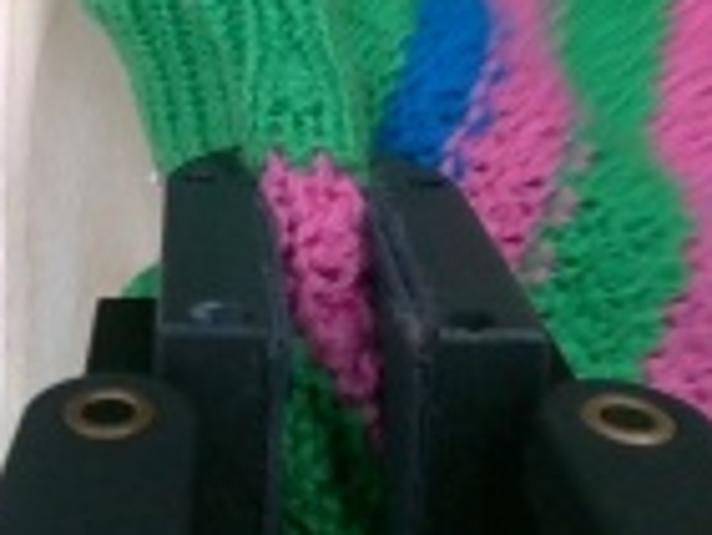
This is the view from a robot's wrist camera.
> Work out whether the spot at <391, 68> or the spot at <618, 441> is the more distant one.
the spot at <391, 68>
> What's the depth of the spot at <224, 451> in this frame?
about 7.6 centimetres
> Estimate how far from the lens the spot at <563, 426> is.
about 7.1 centimetres
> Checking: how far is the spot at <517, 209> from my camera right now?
about 10.8 centimetres
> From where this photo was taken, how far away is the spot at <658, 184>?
about 11.8 centimetres
